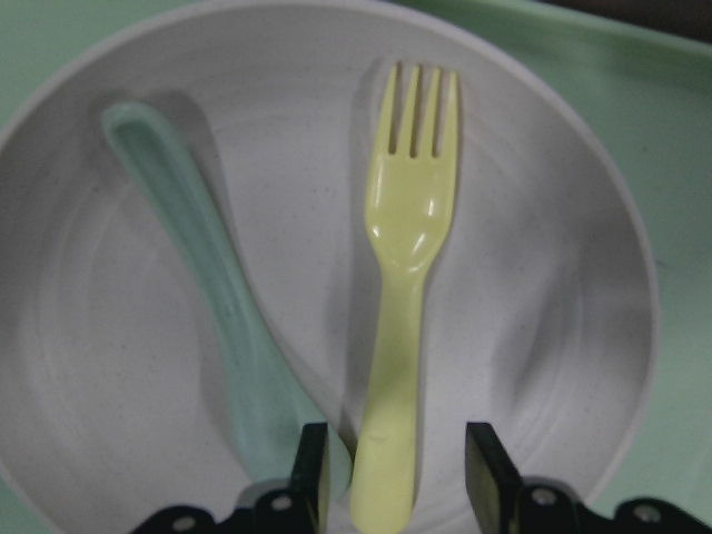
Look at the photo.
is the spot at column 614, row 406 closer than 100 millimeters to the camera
no

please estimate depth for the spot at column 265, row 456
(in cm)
around 18.0 centimeters

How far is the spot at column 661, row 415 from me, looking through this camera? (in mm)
around 187 millimeters

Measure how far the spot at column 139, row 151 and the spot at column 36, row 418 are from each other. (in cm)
around 9.4 centimeters

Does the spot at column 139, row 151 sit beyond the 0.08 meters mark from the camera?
yes

